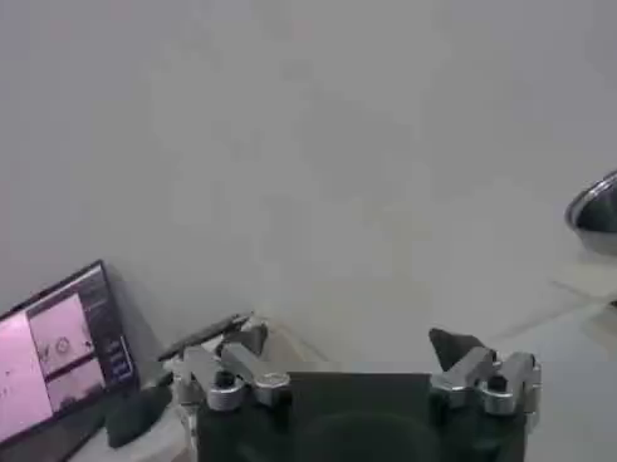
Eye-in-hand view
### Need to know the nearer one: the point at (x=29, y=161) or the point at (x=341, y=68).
the point at (x=341, y=68)

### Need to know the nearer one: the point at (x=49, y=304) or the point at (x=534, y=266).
the point at (x=534, y=266)

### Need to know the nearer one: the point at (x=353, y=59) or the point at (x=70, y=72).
the point at (x=353, y=59)

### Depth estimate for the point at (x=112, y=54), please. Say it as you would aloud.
seventy-three centimetres

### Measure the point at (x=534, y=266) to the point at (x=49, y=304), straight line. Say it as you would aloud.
eighty-nine centimetres

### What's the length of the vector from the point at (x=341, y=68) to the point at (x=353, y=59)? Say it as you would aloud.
two centimetres

